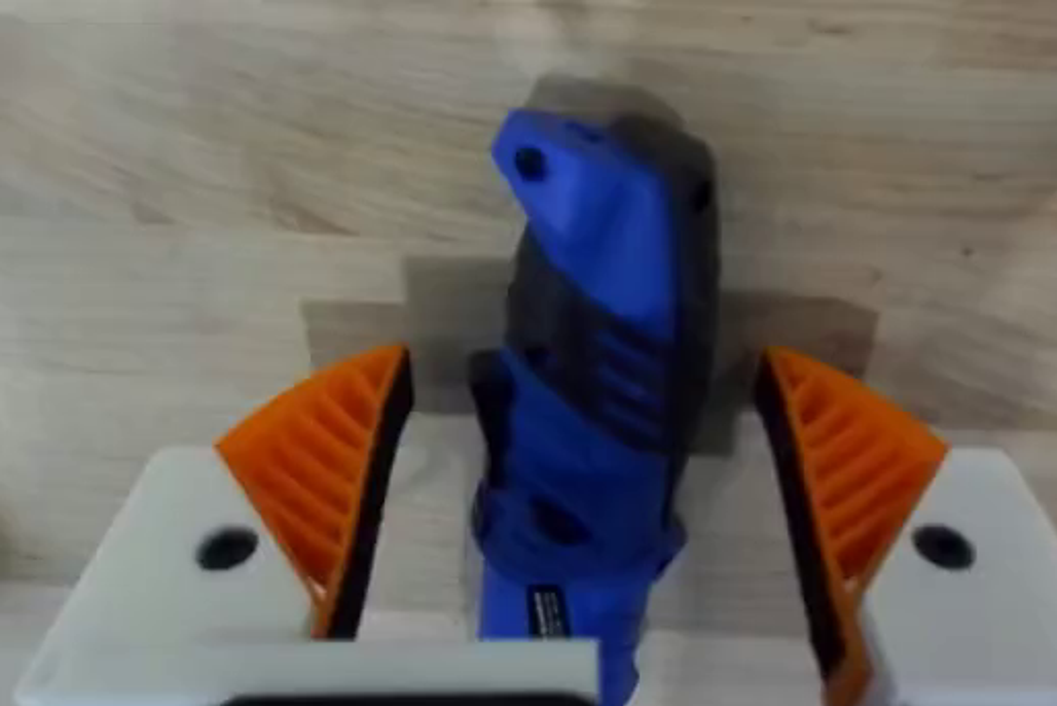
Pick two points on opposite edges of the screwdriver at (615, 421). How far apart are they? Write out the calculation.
True size ≈ 5.7 cm
Edges: (478, 408), (695, 430)
Apparent size = √((695 − 478)² + (430 − 408)²) = 218 px
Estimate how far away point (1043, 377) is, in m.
0.20
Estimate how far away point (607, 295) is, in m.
0.18
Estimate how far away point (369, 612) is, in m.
0.26
